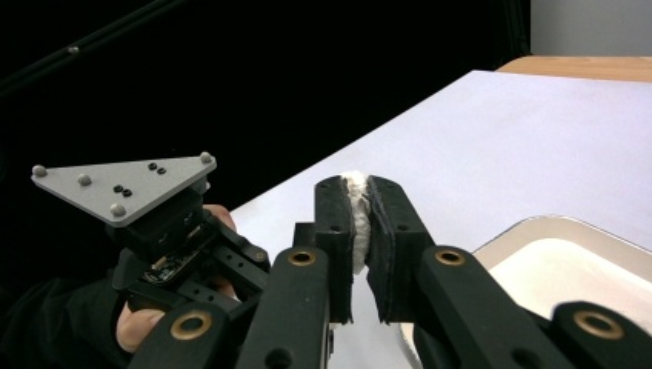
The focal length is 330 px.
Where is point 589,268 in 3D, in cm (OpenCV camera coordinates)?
(17.1, 5.3, 21.3)

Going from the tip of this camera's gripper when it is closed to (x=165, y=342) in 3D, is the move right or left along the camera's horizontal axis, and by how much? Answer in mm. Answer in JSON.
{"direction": "left", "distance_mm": 35}

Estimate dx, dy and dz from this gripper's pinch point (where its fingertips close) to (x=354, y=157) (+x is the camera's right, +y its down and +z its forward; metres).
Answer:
(0.036, -0.050, 0.388)

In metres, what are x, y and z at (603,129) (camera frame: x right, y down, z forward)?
(0.265, -0.053, 0.314)

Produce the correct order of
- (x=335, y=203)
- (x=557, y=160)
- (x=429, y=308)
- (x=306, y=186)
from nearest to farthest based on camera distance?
(x=429, y=308), (x=335, y=203), (x=557, y=160), (x=306, y=186)

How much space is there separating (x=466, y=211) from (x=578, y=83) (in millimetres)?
243

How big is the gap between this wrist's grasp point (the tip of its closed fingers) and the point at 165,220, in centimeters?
11.4

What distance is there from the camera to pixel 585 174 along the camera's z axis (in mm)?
280

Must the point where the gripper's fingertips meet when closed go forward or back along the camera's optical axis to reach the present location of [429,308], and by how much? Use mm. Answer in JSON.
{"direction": "back", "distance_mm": 40}

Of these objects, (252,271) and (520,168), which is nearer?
(252,271)

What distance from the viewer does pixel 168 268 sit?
0.623 feet

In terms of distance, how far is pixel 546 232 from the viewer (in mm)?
241

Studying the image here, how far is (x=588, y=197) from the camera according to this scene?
260mm

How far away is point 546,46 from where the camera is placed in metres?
0.820

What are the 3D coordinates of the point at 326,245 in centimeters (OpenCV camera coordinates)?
(0.1, 1.4, 8.0)

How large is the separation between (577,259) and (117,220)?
27.5cm

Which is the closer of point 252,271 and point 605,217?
point 252,271

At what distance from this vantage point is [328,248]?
0.080 metres

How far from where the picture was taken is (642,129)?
11.50 inches

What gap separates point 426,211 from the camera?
331 millimetres

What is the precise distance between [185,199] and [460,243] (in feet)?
0.716

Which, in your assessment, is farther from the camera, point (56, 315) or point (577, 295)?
point (56, 315)

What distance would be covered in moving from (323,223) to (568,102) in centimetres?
41.4

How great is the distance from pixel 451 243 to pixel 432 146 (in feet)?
0.577

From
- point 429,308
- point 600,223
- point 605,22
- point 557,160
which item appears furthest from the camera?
point 605,22

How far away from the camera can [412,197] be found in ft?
1.179

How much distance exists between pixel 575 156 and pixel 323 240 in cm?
32.2
